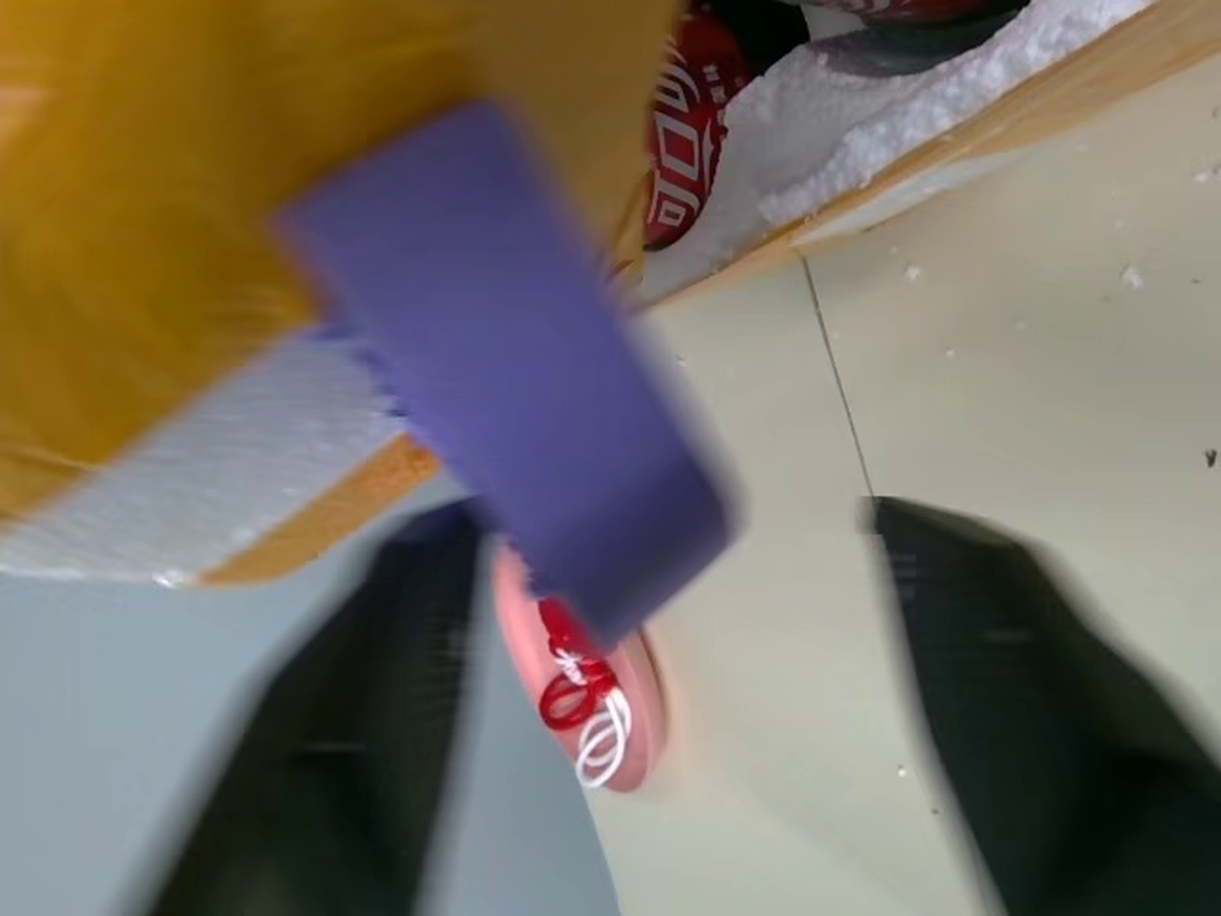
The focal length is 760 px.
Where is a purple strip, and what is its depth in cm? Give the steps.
Position in the image: (504, 363)
Edges: (382, 151), (660, 604)
Apparent size = sqrt((660 - 382)^2 + (604 - 151)^2) = 532 px
Actual size ≈ 5.2 cm
Distance from the camera = focal length * actual size / apparent size = 760 * 5.2 / 532 = 7.4 cm
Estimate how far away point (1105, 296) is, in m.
0.196
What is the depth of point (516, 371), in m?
0.071
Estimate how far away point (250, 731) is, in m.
0.065
